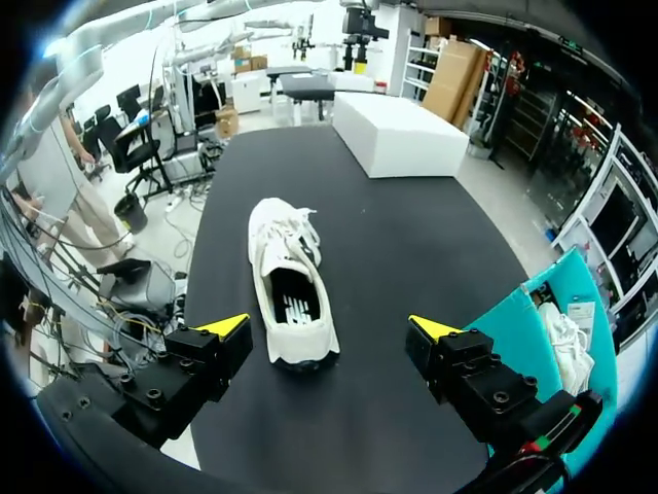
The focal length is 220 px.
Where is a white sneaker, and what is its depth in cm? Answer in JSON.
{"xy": [284, 252], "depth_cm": 25.2}
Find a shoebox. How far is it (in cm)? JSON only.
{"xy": [394, 138], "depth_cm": 44.3}
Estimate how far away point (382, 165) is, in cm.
50.1
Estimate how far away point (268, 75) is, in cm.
212.2
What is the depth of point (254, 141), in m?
0.65
